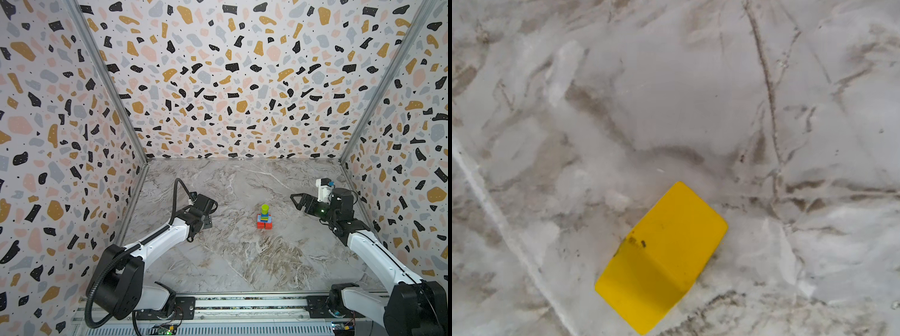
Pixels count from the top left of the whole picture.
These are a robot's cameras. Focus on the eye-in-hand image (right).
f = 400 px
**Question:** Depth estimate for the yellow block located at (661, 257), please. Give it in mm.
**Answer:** Roughly 150 mm.

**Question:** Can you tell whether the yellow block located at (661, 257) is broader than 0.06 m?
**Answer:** No.

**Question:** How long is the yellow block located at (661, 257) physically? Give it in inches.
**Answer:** Roughly 2.3 in.

